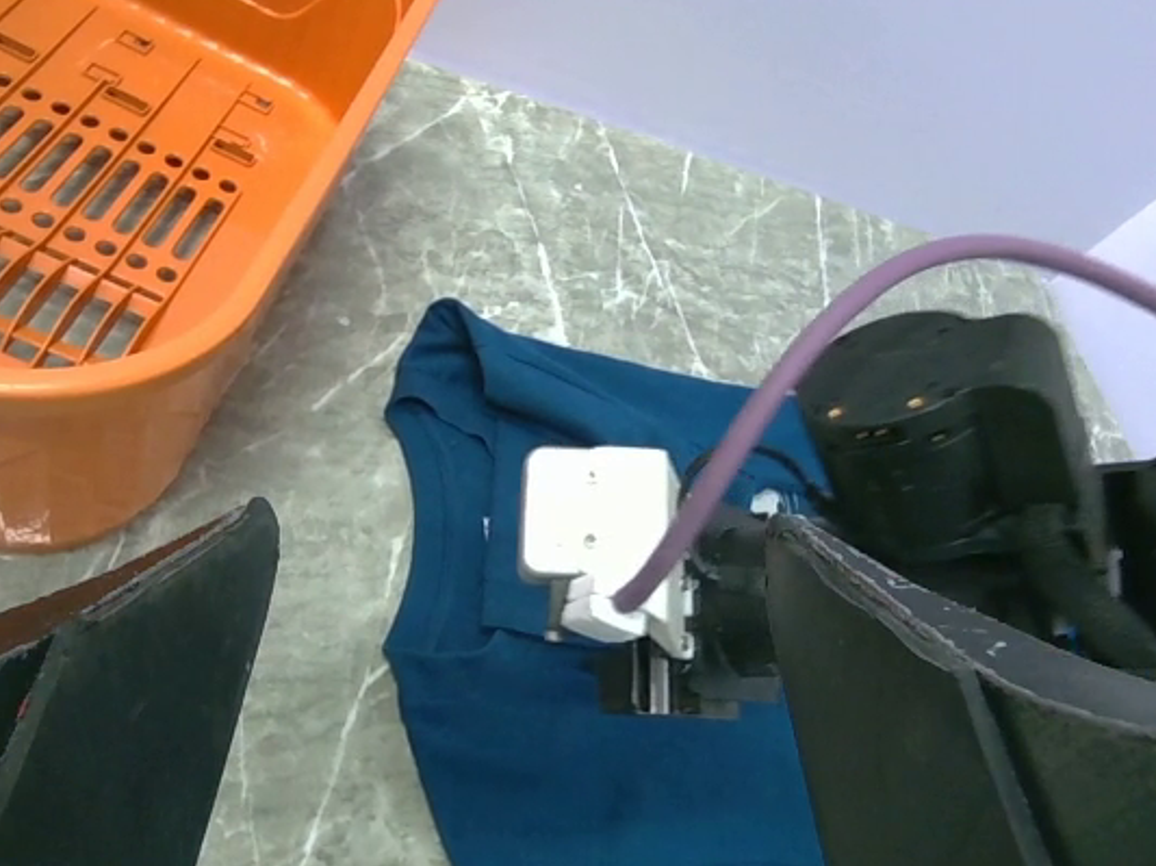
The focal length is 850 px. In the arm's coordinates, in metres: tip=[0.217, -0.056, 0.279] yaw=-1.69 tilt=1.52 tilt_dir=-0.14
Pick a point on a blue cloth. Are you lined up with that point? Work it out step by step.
Blue cloth: pixel (591, 825)
Going straight down, the gripper lands at: (254, 819)
Offset right in the picture: about 0.152 m
Offset up in the picture: about 0.012 m
Picture right, in the arm's axes = (cos(yaw), sin(yaw)) = (cos(-1.69), sin(-1.69)) = (-0.119, -0.993)
Picture up, in the arm's axes = (-sin(yaw), cos(yaw)) = (0.993, -0.119)
Move = offset right * picture right + offset up * picture up = 0.152 * (-0.119, -0.993) + 0.012 * (0.993, -0.119) = (-0.006, -0.152) m
Goal = tip + move = (0.217, -0.056) + (-0.006, -0.152) = (0.211, -0.208) m
Distance to move = sqrt((-0.006)^2 + (-0.152)^2) = 0.152 m
Lined up (within 0.02 m)? 0.152 >= 0.02, so no
